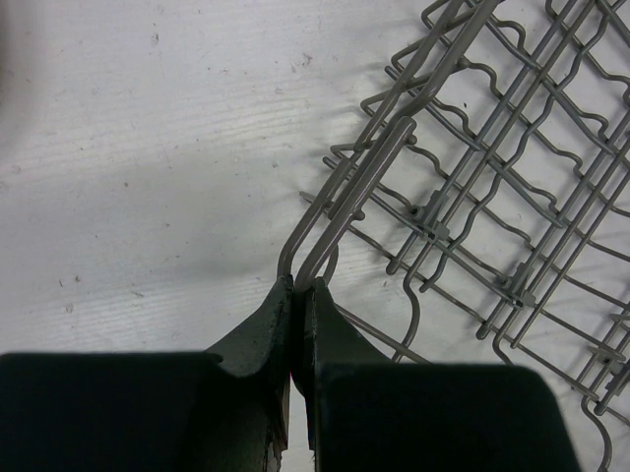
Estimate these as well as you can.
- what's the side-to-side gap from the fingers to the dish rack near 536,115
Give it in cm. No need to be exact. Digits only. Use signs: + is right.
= 14
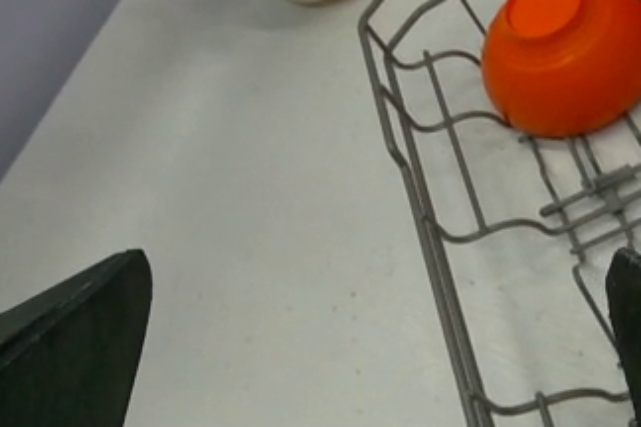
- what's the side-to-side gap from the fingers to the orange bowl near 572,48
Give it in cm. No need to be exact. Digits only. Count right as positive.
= 11
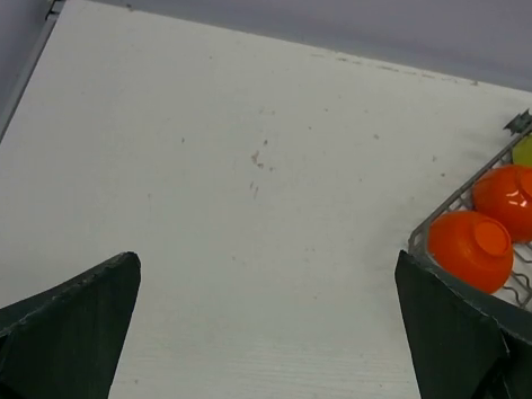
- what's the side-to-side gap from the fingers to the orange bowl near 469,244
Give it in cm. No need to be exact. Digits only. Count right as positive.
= 22
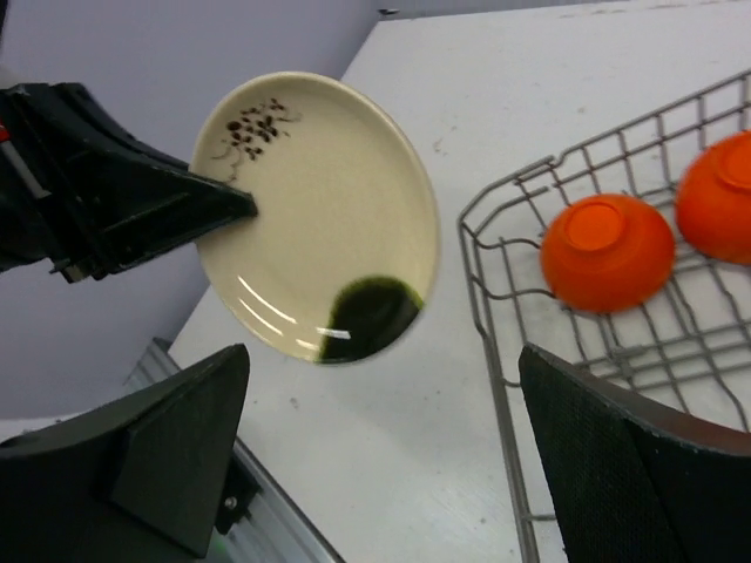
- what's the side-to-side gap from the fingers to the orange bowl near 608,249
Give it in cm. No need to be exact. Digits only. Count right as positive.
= 18
